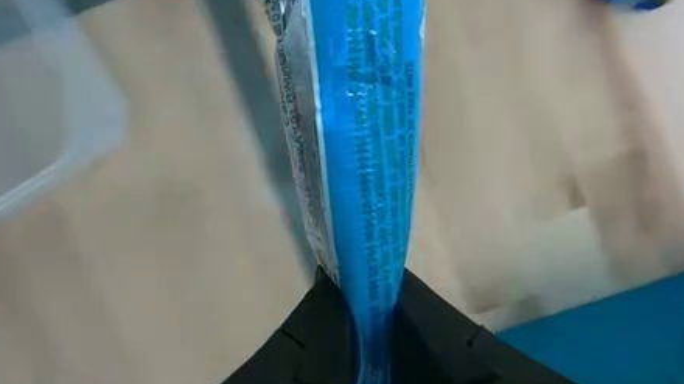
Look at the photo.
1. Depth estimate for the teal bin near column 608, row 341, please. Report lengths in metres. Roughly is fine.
0.30m.
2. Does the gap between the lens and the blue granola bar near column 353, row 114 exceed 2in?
Yes.
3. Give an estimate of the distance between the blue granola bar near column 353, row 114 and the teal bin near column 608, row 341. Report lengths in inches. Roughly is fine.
11in.
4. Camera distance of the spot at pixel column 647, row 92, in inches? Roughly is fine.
12in.
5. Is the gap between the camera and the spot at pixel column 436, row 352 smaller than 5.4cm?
No.
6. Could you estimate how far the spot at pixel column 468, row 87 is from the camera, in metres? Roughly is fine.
0.31m.
